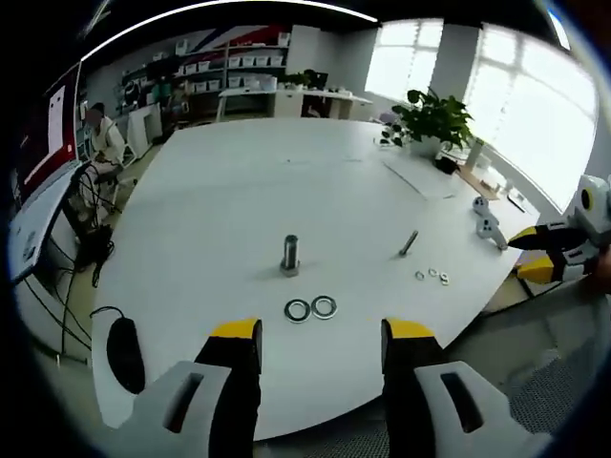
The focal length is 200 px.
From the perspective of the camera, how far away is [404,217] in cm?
44.8

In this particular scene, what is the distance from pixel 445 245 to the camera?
397mm

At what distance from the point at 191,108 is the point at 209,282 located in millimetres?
5387

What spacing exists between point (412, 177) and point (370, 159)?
6.44 inches

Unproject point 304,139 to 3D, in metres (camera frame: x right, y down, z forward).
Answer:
(-0.054, -0.362, 0.733)

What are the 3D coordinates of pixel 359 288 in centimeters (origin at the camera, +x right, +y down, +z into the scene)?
(6.3, 8.6, 29.6)

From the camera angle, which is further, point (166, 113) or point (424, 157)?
point (166, 113)

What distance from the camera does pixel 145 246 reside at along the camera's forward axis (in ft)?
0.927

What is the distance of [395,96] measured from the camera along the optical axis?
290.7 cm

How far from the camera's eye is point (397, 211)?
46.1cm

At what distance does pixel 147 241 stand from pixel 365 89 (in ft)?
15.435

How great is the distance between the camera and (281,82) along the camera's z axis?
2.674 meters

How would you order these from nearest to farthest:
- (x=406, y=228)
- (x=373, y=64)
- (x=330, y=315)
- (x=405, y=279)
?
(x=330, y=315)
(x=405, y=279)
(x=406, y=228)
(x=373, y=64)

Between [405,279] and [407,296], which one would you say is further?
[405,279]

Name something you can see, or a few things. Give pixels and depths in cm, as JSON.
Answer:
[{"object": "threaded stud", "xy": [290, 256], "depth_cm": 27.3}, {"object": "worktop", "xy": [315, 191], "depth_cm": 47.2}]

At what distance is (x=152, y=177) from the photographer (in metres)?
0.447

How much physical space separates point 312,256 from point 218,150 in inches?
21.20

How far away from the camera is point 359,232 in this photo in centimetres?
38.7
